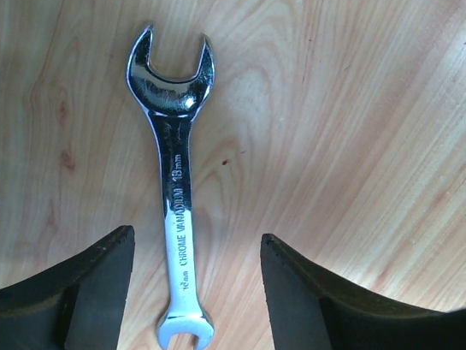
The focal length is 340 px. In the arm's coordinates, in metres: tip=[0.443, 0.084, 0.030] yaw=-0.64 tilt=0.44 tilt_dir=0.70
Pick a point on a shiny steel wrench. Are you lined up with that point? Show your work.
Shiny steel wrench: at (172, 103)
Spot straight below the gripper: (193, 222)
Offset right in the image ≈ -0.010 m
Offset up in the image ≈ 0.056 m
Image right, in the arm's axes = (cos(yaw), sin(yaw)) = (cos(-0.64), sin(-0.64)) = (0.802, -0.597)
Image up, in the arm's axes = (-sin(yaw), cos(yaw)) = (0.597, 0.802)
Move = offset right · image right + offset up · image up = -0.010 · (0.802, -0.597) + 0.056 · (0.597, 0.802) = (0.025, 0.051) m
Goal = tip + move = (0.443, 0.084) + (0.025, 0.051) = (0.468, 0.135) m
Distance to move = √(0.025² + 0.051²) = 0.057 m
Lined up (within 0.02 m)? 0.057 ≥ 0.02, so no
